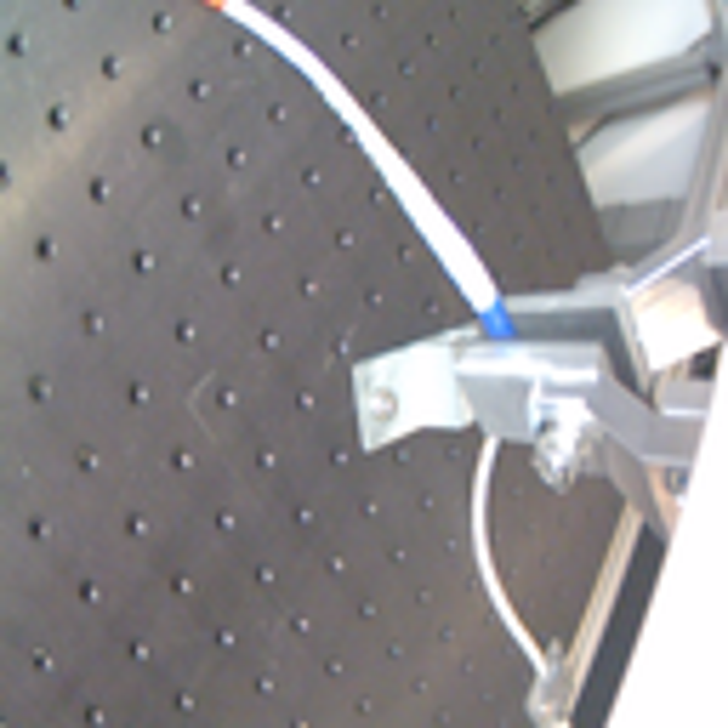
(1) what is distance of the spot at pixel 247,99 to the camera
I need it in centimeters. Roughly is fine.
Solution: 23 cm
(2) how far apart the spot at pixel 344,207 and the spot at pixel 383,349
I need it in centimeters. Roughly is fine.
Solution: 5 cm
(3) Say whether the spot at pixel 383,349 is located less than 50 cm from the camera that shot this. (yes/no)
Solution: yes
